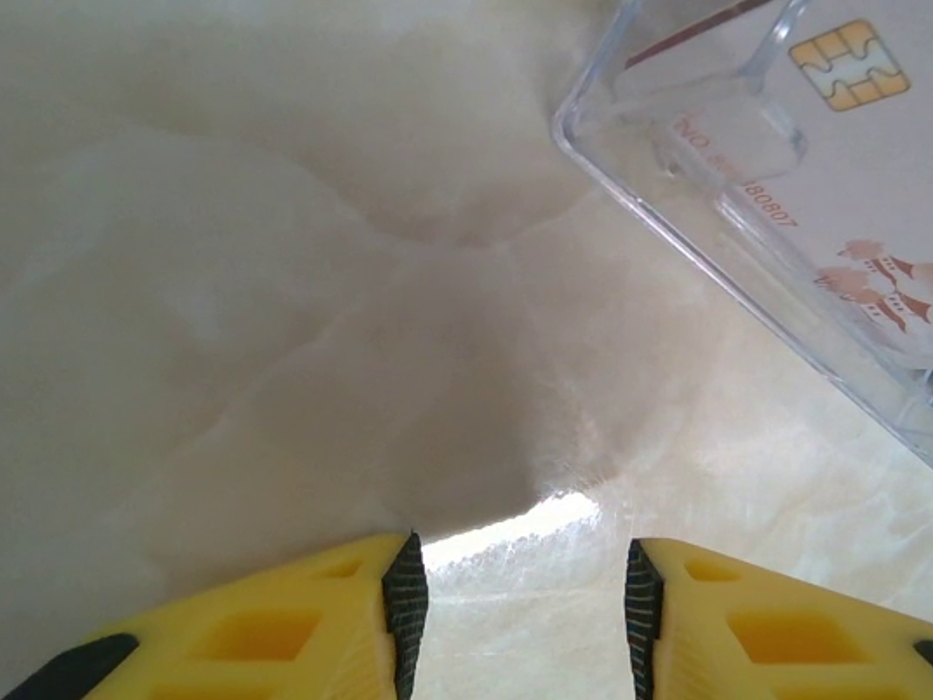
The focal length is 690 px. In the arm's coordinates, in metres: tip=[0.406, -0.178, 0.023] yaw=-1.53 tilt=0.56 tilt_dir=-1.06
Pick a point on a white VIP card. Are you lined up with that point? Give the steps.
White VIP card: at (930, 74)
Spot straight below the gripper: (498, 544)
Offset right in the picture ≈ 0.029 m
Offset up in the picture ≈ 0.063 m
Picture right, in the arm's axes = (cos(yaw), sin(yaw)) = (cos(-1.53), sin(-1.53)) = (0.041, -0.999)
Picture up, in the arm's axes = (-sin(yaw), cos(yaw)) = (0.999, 0.041)
Move = offset right · picture right + offset up · picture up = 0.029 · (0.041, -0.999) + 0.063 · (0.999, 0.041) = (0.064, -0.026) m
Goal = tip + move = (0.406, -0.178) + (0.064, -0.026) = (0.470, -0.204) m
Distance to move = √(0.064² + (-0.026)²) = 0.069 m
Lined up (within 0.02 m)? 0.069 ≥ 0.02, so no
